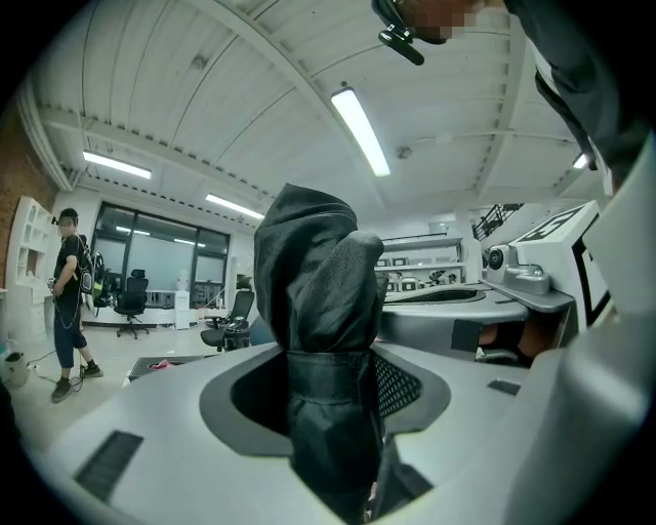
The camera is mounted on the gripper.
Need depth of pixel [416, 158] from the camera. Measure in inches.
Its depth is about 71.9 inches.
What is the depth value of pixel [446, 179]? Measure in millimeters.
Looks like 2145 millimeters.
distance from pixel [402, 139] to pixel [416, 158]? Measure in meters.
Close to 0.443 meters.
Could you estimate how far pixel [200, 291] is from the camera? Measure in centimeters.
Somewhere near 345.9 centimeters.
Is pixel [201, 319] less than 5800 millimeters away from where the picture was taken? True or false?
True
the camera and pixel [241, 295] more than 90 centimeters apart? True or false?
True
